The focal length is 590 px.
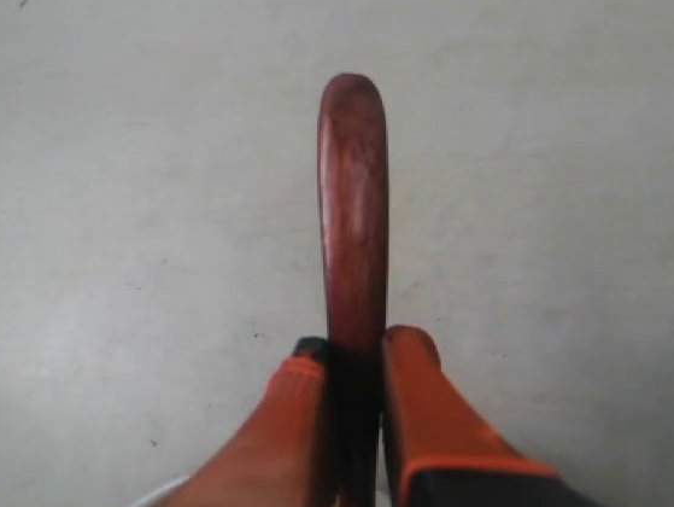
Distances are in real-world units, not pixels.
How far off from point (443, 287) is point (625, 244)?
0.193ft

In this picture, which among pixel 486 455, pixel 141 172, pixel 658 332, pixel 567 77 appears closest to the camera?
pixel 486 455

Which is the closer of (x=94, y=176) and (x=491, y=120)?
(x=491, y=120)

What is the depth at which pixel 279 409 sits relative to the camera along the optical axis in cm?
9.0

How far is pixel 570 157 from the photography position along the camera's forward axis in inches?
7.74

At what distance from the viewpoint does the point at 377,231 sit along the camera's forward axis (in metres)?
0.100

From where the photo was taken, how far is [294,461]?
0.252 ft

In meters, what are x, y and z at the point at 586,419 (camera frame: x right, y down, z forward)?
(0.075, 0.050, 0.182)

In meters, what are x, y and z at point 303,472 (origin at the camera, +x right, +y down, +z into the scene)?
(-0.004, 0.027, 0.075)

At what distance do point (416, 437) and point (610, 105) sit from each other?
15.8 cm

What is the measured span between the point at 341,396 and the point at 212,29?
184 millimetres

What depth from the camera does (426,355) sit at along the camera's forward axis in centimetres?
10.8

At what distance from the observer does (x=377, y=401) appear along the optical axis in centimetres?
11.2

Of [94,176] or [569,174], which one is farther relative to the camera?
[94,176]

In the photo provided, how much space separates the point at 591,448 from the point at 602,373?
22 mm

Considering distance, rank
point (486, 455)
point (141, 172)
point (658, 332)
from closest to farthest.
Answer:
point (486, 455) → point (658, 332) → point (141, 172)

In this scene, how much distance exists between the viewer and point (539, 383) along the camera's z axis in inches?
7.35

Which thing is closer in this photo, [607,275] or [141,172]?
[607,275]

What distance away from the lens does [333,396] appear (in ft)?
0.368

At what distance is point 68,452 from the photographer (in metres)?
0.223

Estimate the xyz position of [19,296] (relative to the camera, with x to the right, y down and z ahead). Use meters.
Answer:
(-0.125, 0.017, 0.241)

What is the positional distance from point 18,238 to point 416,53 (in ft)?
0.573

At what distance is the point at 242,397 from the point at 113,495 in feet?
0.186
